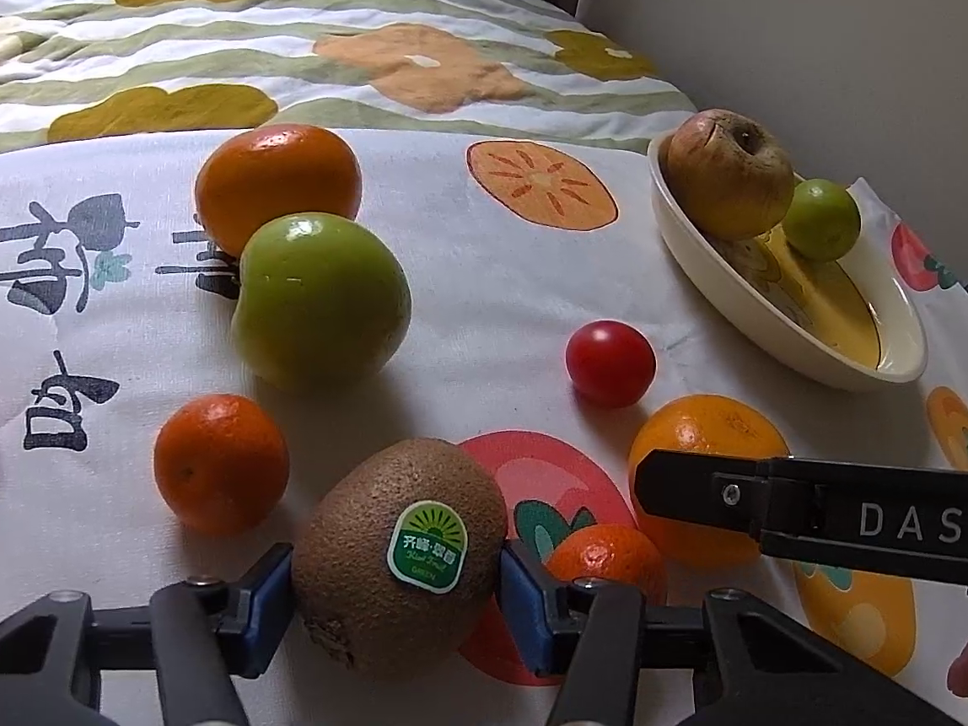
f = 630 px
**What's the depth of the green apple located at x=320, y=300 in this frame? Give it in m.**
0.176 m

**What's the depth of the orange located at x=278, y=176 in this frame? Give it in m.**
0.204 m

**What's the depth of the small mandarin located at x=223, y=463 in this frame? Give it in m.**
0.155 m

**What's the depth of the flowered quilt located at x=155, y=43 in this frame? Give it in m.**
0.709 m

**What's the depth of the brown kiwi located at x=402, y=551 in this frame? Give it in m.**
0.132 m

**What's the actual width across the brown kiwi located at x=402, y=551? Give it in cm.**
4.5 cm

